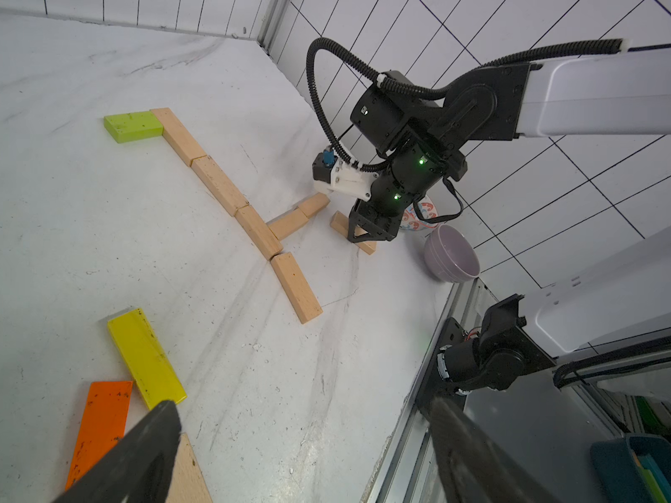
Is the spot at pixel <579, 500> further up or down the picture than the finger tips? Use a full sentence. The spot at pixel <579, 500> is further down in the picture.
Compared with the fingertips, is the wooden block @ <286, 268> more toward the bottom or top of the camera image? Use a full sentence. The wooden block @ <286, 268> is closer to the top edge than the fingertips.
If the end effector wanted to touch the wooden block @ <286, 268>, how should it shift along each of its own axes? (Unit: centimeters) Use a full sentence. Measured from the fingertips in gripper coordinates, the wooden block @ <286, 268> lies 1.6 centimeters left, 9.7 centimeters down and 26.1 centimeters forward.
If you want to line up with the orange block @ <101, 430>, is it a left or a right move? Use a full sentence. For alignment with the orange block @ <101, 430>, the direction of travel is left.
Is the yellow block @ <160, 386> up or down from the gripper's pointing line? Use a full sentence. For pointing at the yellow block @ <160, 386>, the required vertical shift in the gripper frame is down.
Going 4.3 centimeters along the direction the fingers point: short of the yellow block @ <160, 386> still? Yes
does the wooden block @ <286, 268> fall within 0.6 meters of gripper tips Yes
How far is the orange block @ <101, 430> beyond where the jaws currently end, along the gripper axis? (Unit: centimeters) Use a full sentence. Looking down the gripper's axis, the fingertips are behind the orange block @ <101, 430> by 6.8 centimeters.
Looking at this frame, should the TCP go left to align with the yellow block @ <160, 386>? Yes
